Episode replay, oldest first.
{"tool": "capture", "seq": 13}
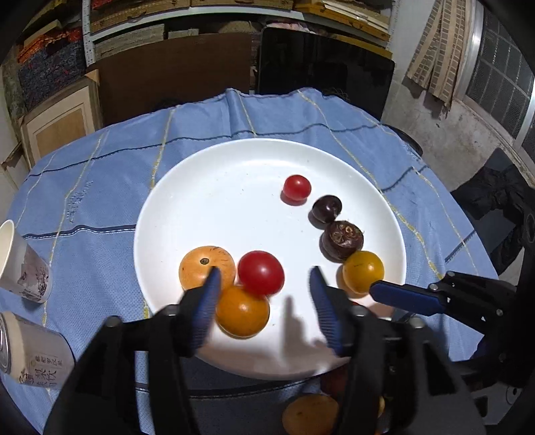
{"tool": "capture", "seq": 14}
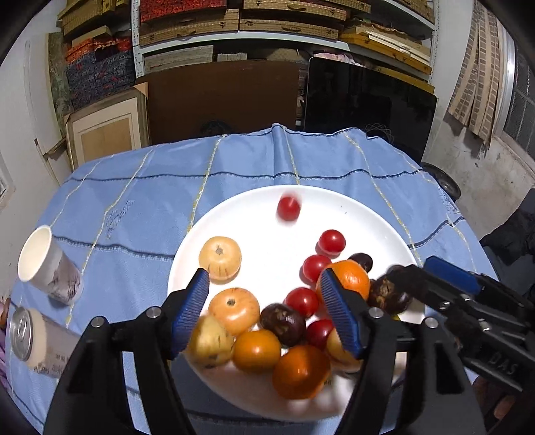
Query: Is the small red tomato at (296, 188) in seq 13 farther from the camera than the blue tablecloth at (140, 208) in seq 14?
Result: No.
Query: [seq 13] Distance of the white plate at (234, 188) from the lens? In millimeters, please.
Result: 232mm.
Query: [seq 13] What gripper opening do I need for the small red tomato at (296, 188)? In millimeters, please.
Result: 29mm.
